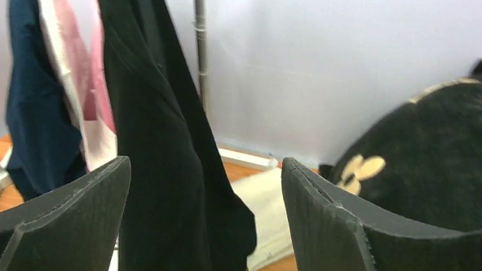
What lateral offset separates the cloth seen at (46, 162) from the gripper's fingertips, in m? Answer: 0.236 m left
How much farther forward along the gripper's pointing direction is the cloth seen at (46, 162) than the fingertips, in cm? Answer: approximately 16.4 cm
